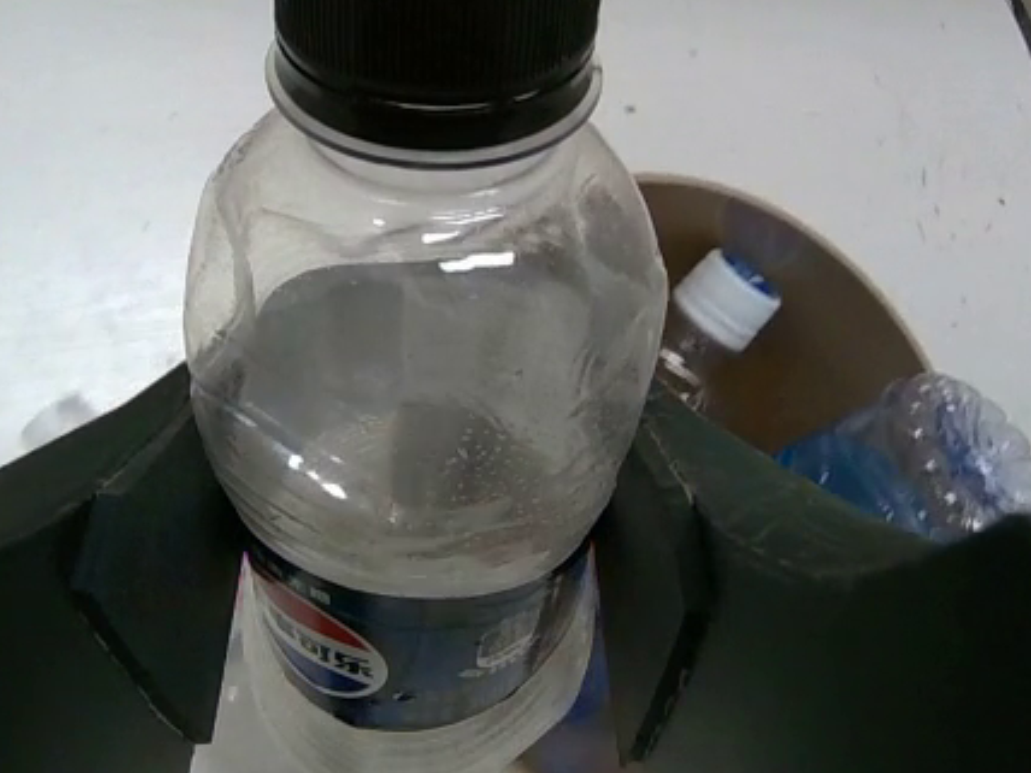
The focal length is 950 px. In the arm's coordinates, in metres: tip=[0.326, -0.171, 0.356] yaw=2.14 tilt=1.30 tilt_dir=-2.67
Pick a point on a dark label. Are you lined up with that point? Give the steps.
Dark label: at (386, 663)
Going straight down, the gripper lands at: (422, 358)
Gap right in the image ≈ -0.011 m
Gap up in the image ≈ -0.044 m
Image right, in the arm's axes = (cos(yaw), sin(yaw)) = (cos(2.14), sin(2.14)) = (-0.539, 0.842)
Image up, in the arm's axes = (-sin(yaw), cos(yaw)) = (-0.842, -0.539)
Move = gap right × image right + gap up × image up = -0.011 × (-0.539, 0.842) + (-0.044) × (-0.842, -0.539) = (0.043, 0.014) m
Target = tip + move = (0.326, -0.171) + (0.043, 0.014) = (0.369, -0.157) m
Length of the move = √(0.043² + 0.014²) = 0.045 m
Lined up (within 0.02 m)? 0.045 ≥ 0.02, so no
